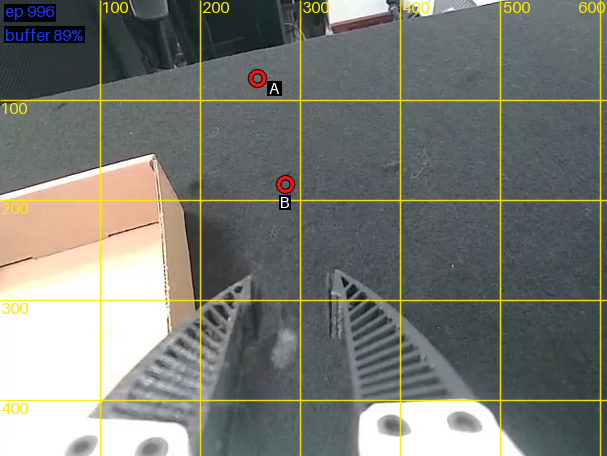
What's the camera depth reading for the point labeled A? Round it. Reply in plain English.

About 35 cm.

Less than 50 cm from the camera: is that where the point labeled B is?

Yes

